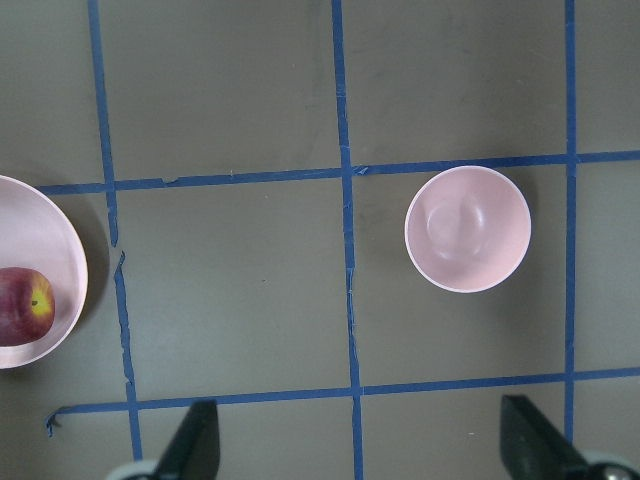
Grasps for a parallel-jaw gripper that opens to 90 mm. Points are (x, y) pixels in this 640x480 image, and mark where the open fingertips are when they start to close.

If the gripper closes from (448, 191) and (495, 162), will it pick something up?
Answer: No

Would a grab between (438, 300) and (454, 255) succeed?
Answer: Yes

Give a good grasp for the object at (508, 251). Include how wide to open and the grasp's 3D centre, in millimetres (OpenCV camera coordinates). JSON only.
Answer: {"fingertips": [[467, 209], [489, 164]], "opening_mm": 49, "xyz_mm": [156, -54, 460]}

